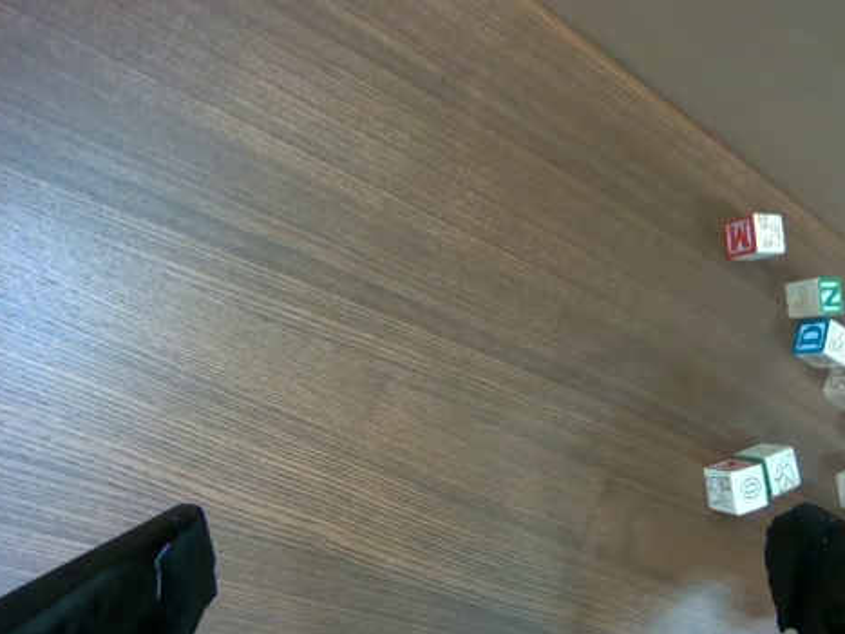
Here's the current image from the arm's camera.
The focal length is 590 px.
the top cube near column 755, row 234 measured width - 4.0 centimetres
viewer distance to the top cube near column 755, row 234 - 43.9 centimetres
